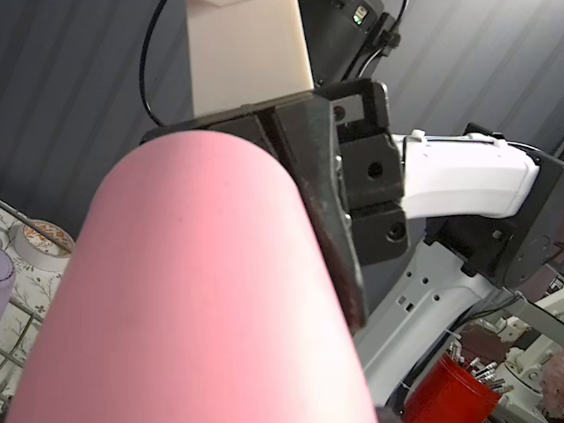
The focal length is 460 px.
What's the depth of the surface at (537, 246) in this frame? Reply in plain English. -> In camera coordinates, the surface at (537, 246) has a depth of 476 mm.
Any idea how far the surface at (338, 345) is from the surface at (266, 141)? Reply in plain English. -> Measured in 3D, the distance from the surface at (338, 345) to the surface at (266, 141) is 87 mm.
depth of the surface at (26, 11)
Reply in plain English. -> The camera depth at the surface at (26, 11) is 656 mm.
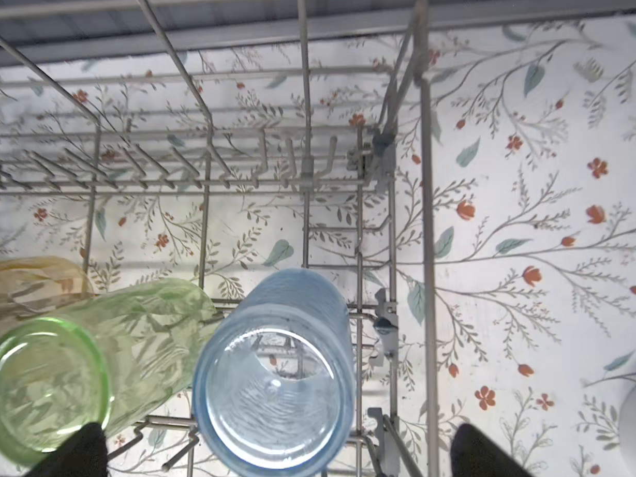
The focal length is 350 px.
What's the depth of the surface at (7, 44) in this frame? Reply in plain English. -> In camera coordinates, the surface at (7, 44) has a depth of 207 mm.
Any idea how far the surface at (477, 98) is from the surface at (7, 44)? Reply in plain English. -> Measured in 3D, the distance from the surface at (477, 98) to the surface at (7, 44) is 380 mm.
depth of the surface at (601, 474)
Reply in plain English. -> The camera depth at the surface at (601, 474) is 298 mm.
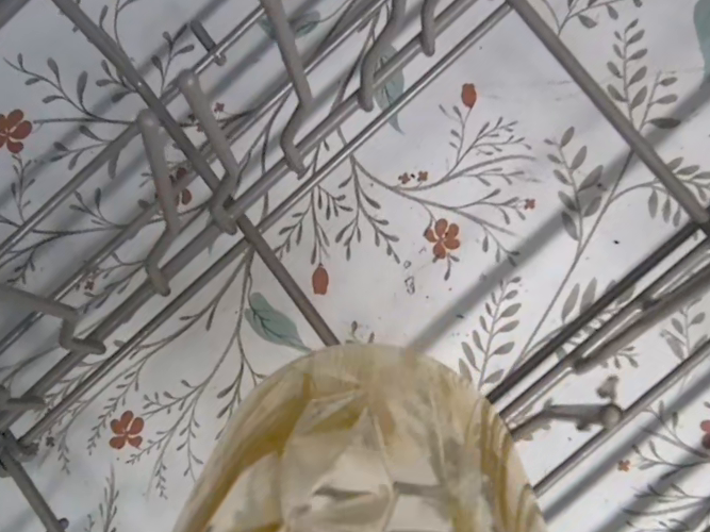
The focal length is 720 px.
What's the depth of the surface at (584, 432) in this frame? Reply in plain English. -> In camera coordinates, the surface at (584, 432) has a depth of 245 mm.
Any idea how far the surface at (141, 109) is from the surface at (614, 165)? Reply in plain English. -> Measured in 3D, the distance from the surface at (141, 109) to the surface at (614, 165) is 182 mm.
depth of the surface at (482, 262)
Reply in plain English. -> The camera depth at the surface at (482, 262) is 263 mm.
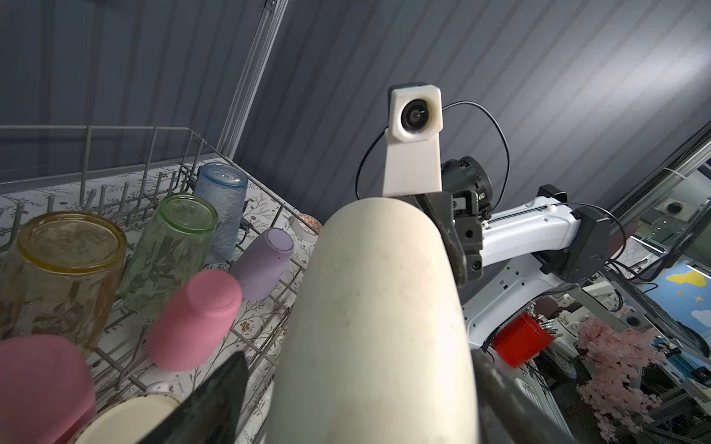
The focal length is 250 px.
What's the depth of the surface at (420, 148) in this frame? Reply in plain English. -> In camera coordinates, the surface at (420, 148) has a depth of 185 mm.
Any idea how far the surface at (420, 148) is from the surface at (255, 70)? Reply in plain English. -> Measured in 3D, the distance from the surface at (420, 148) to the surface at (255, 70) is 721 mm.
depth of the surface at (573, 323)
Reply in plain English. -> The camera depth at the surface at (573, 323) is 1153 mm.
